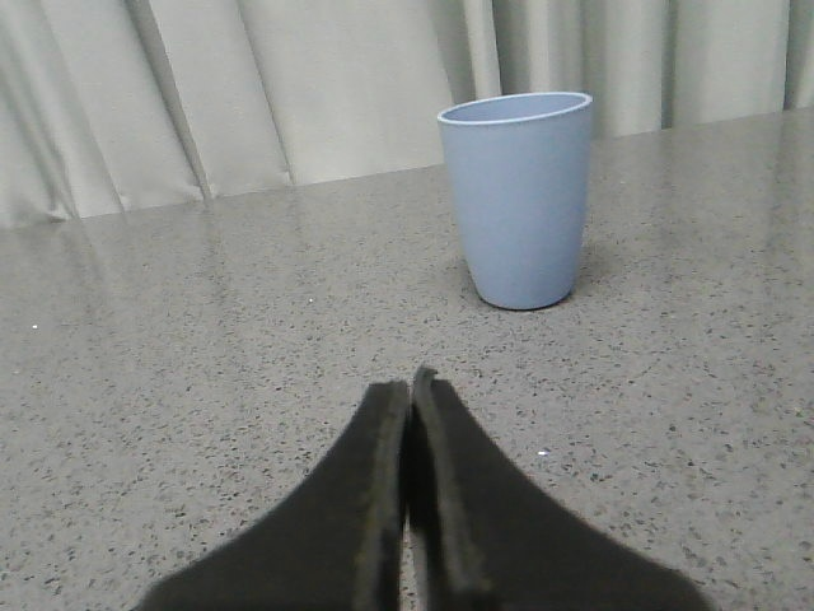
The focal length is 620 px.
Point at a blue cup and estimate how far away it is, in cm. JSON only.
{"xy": [515, 149], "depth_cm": 29.2}
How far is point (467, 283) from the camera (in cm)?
38.4
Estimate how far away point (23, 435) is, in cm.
29.2
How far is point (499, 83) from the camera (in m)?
0.660
